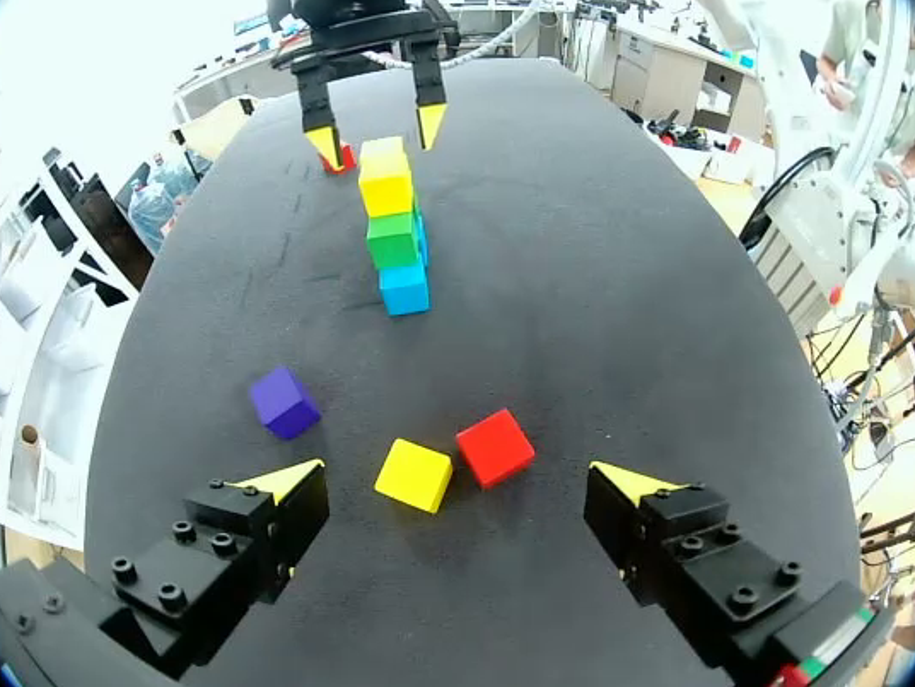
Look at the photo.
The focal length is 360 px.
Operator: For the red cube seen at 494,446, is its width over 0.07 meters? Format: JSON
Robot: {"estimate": false}
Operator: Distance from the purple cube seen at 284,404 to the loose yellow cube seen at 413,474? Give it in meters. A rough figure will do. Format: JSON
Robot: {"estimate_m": 0.09}
